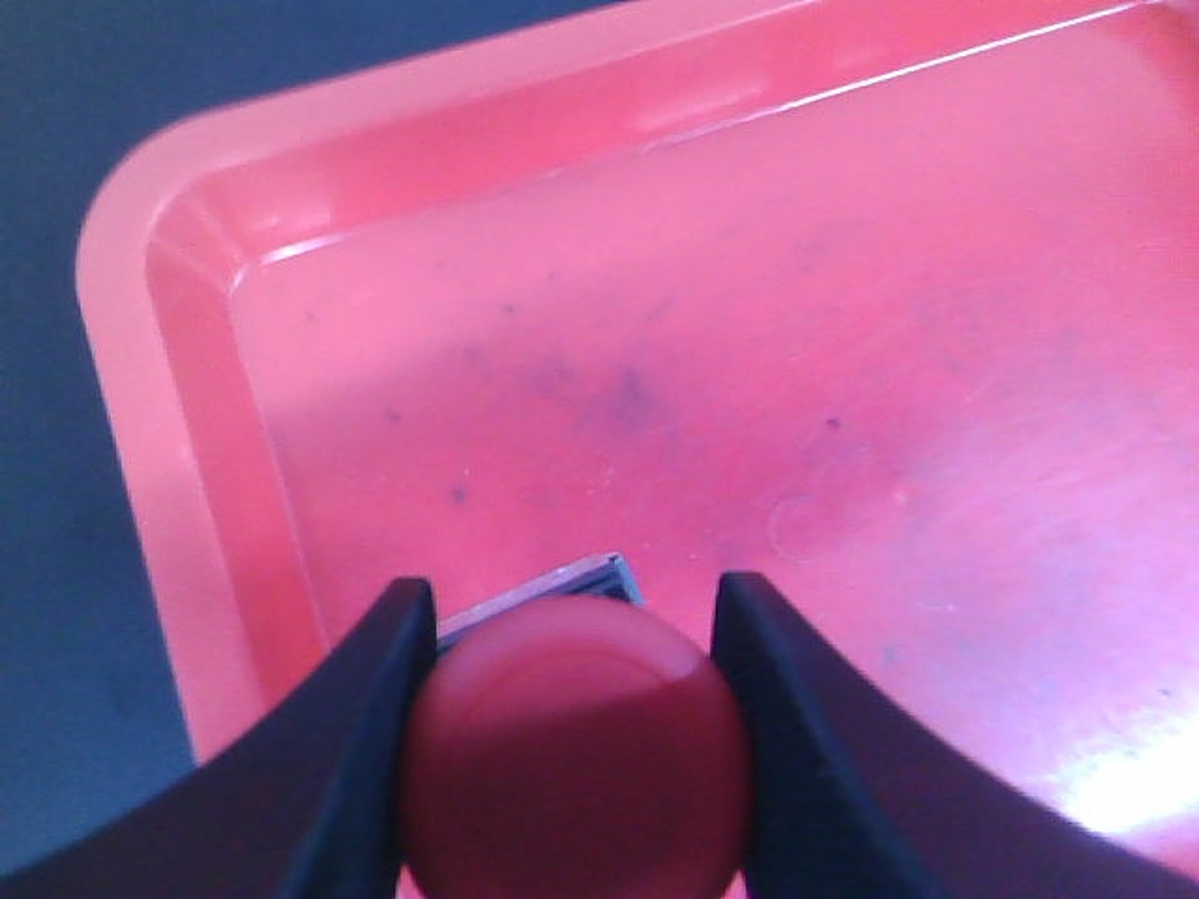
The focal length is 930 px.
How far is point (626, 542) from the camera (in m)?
0.228
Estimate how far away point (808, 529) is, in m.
0.233
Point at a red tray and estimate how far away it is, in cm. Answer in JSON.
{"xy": [810, 294], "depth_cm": 24.9}
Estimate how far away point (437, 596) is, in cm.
22.2
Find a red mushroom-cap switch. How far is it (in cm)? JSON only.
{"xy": [576, 759], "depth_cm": 9.1}
